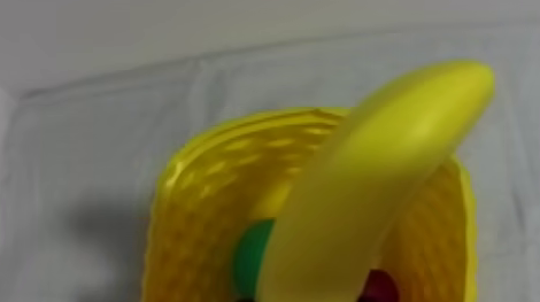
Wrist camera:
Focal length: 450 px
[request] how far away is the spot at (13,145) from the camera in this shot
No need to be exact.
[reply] The z-distance from the camera to the spot at (13,145) is 427 millimeters.
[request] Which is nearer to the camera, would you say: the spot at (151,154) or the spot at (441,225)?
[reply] Looking at the spot at (151,154) and the spot at (441,225), the camera sits closer to the spot at (441,225).
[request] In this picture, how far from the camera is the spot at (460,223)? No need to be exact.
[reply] The z-distance from the camera to the spot at (460,223) is 245 millimeters.
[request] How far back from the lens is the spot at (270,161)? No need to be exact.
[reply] In camera coordinates, the spot at (270,161) has a depth of 292 millimeters.
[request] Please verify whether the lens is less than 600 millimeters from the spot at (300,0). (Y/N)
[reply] Y
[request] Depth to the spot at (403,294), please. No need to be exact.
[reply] The scene depth at the spot at (403,294) is 288 millimeters.
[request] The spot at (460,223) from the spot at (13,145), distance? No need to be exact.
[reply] The straight-line distance between the spot at (460,223) and the spot at (13,145) is 436 millimeters.
